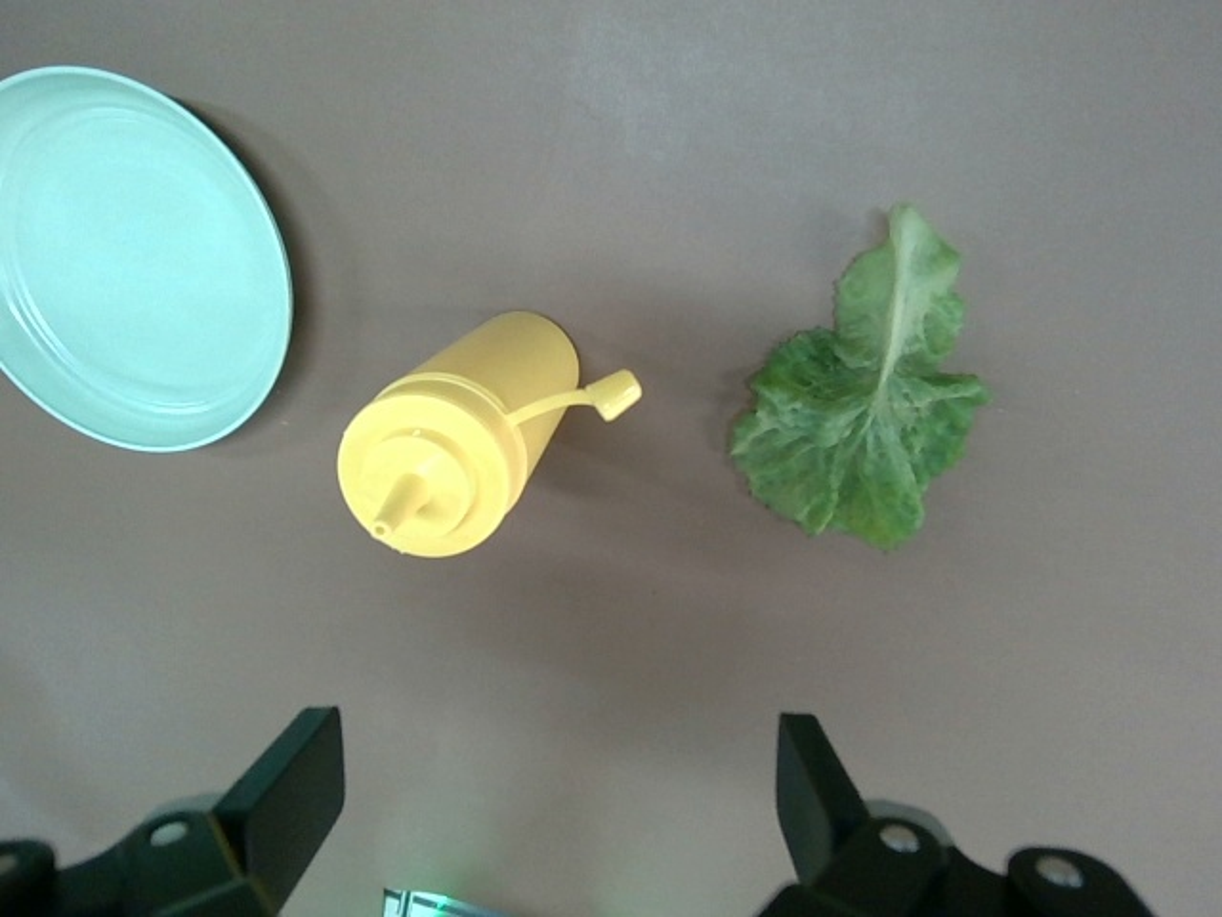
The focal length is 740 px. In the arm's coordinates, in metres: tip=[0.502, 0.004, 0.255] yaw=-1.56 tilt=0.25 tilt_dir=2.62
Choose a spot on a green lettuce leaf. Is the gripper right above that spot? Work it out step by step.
Green lettuce leaf: pixel (854, 421)
Spot straight below the gripper: (651, 416)
Offset right in the image: about 0.104 m
Offset up in the image: about 0.005 m
Image right, in the arm's axes = (cos(yaw), sin(yaw)) = (cos(-1.56), sin(-1.56)) = (0.011, -1.000)
Image up, in the arm's axes = (-sin(yaw), cos(yaw)) = (1.000, 0.011)
Move = offset right * image right + offset up * image up = 0.104 * (0.011, -1.000) + 0.005 * (1.000, 0.011) = (0.006, -0.104) m
Goal = tip + move = (0.502, 0.004) + (0.006, -0.104) = (0.508, -0.100) m
Distance to move = sqrt(0.006^2 + (-0.104)^2) = 0.104 m
Lined up (within 0.02 m)? 0.104 >= 0.02, so no
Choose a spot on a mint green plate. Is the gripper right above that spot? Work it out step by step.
Mint green plate: pixel (146, 291)
Spot straight below the gripper: (651, 416)
Offset right in the image: about -0.286 m
Offset up in the image: about 0.069 m
Image right, in the arm's axes = (cos(yaw), sin(yaw)) = (cos(-1.56), sin(-1.56)) = (0.011, -1.000)
Image up, in the arm's axes = (-sin(yaw), cos(yaw)) = (1.000, 0.011)
Move = offset right * image right + offset up * image up = -0.286 * (0.011, -1.000) + 0.069 * (1.000, 0.011) = (0.066, 0.287) m
Goal = tip + move = (0.502, 0.004) + (0.066, 0.287) = (0.568, 0.291) m
Distance to move = sqrt(0.066^2 + 0.287^2) = 0.294 m
Lined up (within 0.02 m)? 0.294 >= 0.02, so no
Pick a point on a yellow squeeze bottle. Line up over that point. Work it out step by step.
Yellow squeeze bottle: pixel (440, 457)
Spot straight below the gripper: (651, 416)
Offset right in the image: about -0.058 m
Offset up in the image: about 0.033 m, ignoring height (the point only appears below the landing spot because of the viewpoint)
Image right, in the arm's axes = (cos(yaw), sin(yaw)) = (cos(-1.56), sin(-1.56)) = (0.011, -1.000)
Image up, in the arm's axes = (-sin(yaw), cos(yaw)) = (1.000, 0.011)
Move = offset right * image right + offset up * image up = -0.058 * (0.011, -1.000) + 0.033 * (1.000, 0.011) = (0.032, 0.058) m
Goal = tip + move = (0.502, 0.004) + (0.032, 0.058) = (0.534, 0.062) m
Distance to move = sqrt(0.032^2 + 0.058^2) = 0.066 m
Lined up before the move (within 0.02 m)? 0.066 >= 0.02, so no
